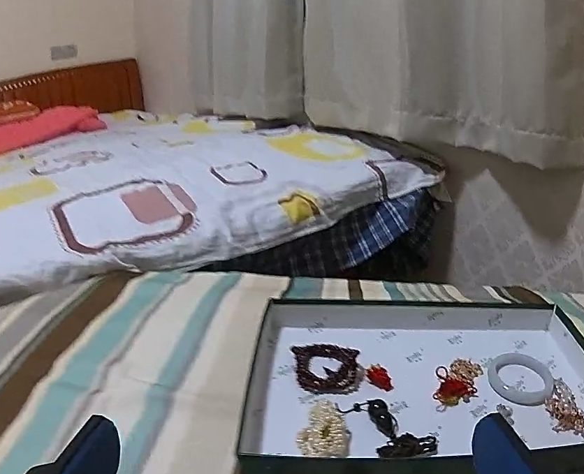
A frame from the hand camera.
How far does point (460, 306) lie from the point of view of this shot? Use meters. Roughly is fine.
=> ~0.43 m
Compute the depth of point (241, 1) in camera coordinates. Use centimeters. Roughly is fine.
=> ~139 cm
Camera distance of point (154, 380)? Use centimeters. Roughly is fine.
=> ~37 cm
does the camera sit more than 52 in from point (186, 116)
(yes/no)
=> yes
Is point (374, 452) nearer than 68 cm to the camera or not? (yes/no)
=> yes
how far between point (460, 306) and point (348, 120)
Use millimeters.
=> ~878 mm
